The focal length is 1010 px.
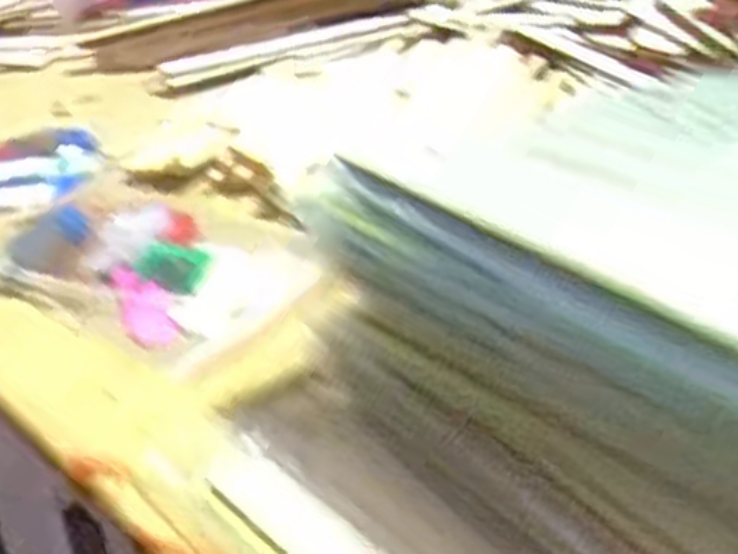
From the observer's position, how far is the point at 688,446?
6.53 inches

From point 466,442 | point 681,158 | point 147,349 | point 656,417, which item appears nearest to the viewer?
point 656,417

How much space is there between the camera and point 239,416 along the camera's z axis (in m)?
0.27

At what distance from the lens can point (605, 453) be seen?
0.18m

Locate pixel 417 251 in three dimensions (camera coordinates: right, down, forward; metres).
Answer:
(0.010, -0.006, 0.220)

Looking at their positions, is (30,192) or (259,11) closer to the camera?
(30,192)

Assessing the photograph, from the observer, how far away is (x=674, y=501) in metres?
0.17

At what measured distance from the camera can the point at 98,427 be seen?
0.28m

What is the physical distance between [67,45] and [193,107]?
14.0 cm

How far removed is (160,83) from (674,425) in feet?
1.47

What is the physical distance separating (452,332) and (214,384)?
0.329 ft

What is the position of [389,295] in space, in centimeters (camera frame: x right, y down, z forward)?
(0.5, 0.4, 23.1)

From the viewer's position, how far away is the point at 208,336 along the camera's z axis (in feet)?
1.02

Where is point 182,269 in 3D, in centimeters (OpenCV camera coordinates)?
(-6.2, -0.3, 33.7)

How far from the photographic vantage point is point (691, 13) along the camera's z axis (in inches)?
18.77

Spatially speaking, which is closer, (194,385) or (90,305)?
(194,385)

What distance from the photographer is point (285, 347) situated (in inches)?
11.04

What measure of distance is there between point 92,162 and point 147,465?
0.693 ft

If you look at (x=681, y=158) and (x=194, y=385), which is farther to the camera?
(x=681, y=158)

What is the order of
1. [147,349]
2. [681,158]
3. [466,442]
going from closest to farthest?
1. [466,442]
2. [147,349]
3. [681,158]

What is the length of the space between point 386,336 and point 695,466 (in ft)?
0.29

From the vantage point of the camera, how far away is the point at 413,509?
0.740 ft

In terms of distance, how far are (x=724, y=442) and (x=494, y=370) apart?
0.06 meters
